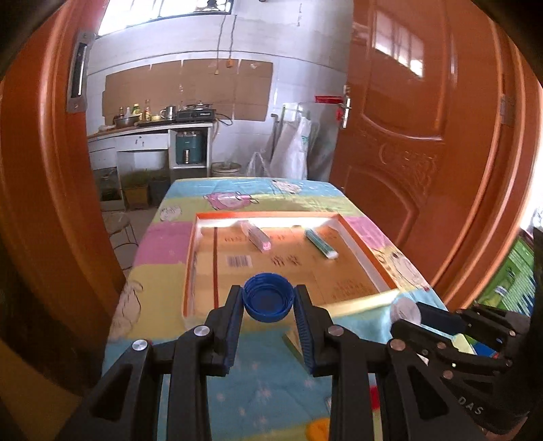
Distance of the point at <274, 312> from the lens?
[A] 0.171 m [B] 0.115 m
[B] 0.115 m
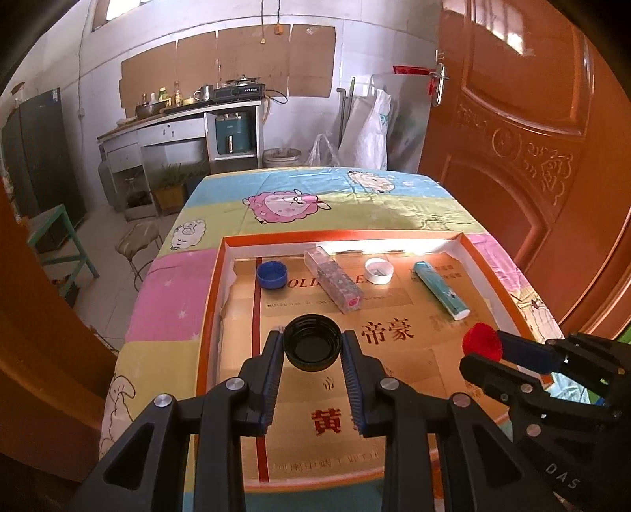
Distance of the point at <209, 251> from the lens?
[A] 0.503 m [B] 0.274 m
[B] 0.274 m
